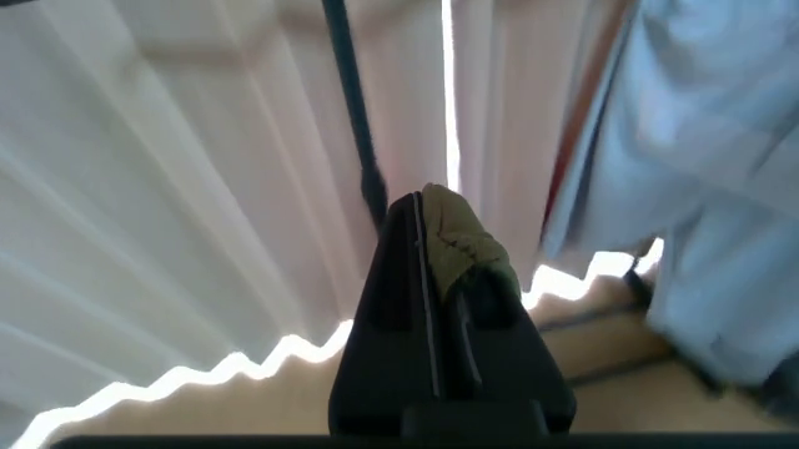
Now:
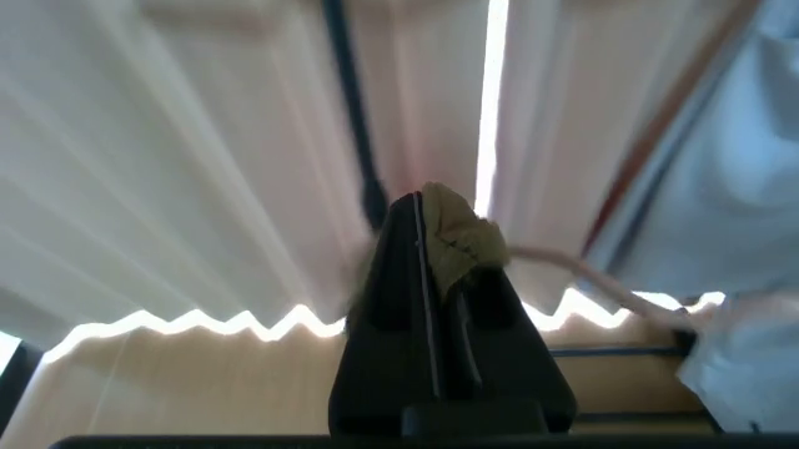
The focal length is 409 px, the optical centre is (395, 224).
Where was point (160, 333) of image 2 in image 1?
[144, 402]
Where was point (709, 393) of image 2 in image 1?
[675, 329]
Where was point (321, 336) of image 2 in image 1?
[315, 361]
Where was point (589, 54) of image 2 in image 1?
[522, 47]
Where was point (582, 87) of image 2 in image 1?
[521, 76]
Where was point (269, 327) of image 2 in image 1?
[260, 362]
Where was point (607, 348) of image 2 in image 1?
[582, 315]
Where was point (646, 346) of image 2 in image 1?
[613, 306]
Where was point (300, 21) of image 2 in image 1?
[282, 50]
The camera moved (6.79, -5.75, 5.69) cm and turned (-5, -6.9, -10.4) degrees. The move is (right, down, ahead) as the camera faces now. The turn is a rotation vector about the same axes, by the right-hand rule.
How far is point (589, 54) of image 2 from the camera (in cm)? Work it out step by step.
Same point in image 1: (522, 47)
Lens distortion: small
Corrected for the turn = (522, 47) rotated by (5, 6.9, 10.4) degrees = (622, 26)
Shift in x = 622 - 589 = 33 px
Pixels from centre = 622 - 395 = 227 px
Depth = (focal length * move right - pixels from centre * move ahead) / shift = (409 * 6.79 - 227 * 5.69) / 33 = (2777.11 - 1291.63) / 33 = 1485.48 / 33 = 45.0 cm
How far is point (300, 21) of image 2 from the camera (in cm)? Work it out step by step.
Same point in image 1: (282, 50)
Lens distortion: small
Corrected for the turn = (282, 50) rotated by (5, 6.9, 10.4) degrees = (366, -3)
Shift in x = 366 - 300 = 66 px
Pixels from centre = 366 - 395 = -29 px
Depth = (focal length * move right - pixels from centre * move ahead) / shift = (409 * 6.79 - (-29) * 5.69) / 66 = (2777.11 - (-165.01)) / 66 = 2942.12 / 66 = 44.6 cm
